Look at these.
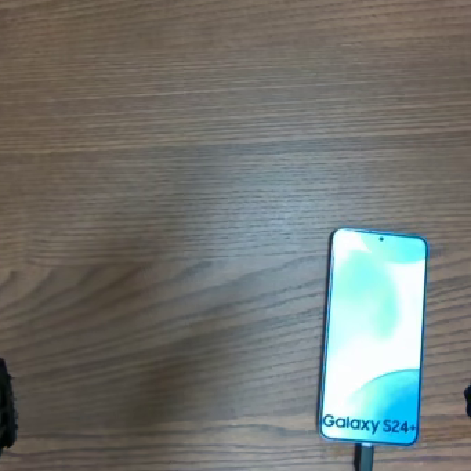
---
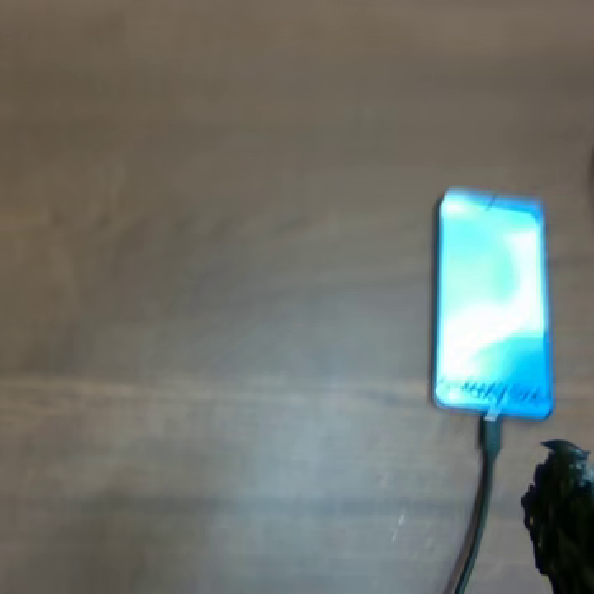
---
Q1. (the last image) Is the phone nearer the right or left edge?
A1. right

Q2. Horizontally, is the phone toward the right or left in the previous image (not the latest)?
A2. right

